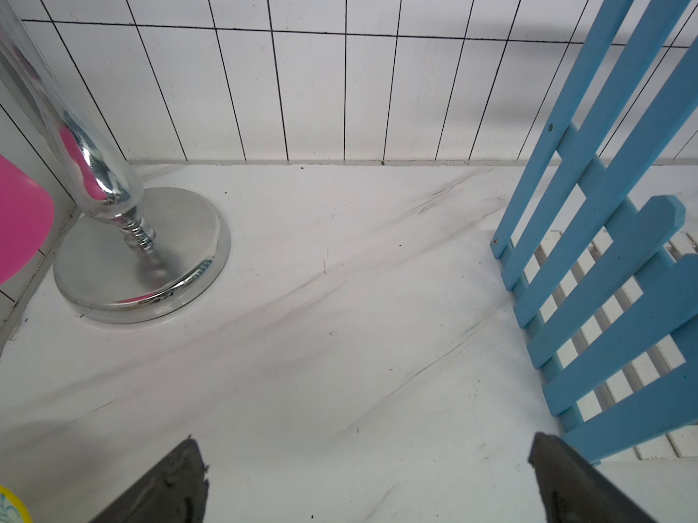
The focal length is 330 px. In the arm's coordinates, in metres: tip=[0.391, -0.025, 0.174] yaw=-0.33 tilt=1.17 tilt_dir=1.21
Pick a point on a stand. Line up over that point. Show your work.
Stand: pixel (178, 251)
Spot straight below the gripper: (340, 512)
Offset right in the picture: about -0.158 m
Offset up in the picture: about 0.183 m
Picture right, in the arm's axes = (cos(yaw), sin(yaw)) = (cos(-0.33), sin(-0.33)) = (0.946, -0.324)
Picture up, in the arm's axes = (-sin(yaw), cos(yaw)) = (0.324, 0.946)
Move = offset right * picture right + offset up * picture up = -0.158 * (0.946, -0.324) + 0.183 * (0.324, 0.946) = (-0.090, 0.224) m
New position = tip + move = (0.391, -0.025) + (-0.090, 0.224) = (0.301, 0.199) m
Length of the move = sqrt((-0.090)^2 + 0.224^2) = 0.241 m
Already lined up (within 0.02 m)? 0.241 >= 0.02, so no
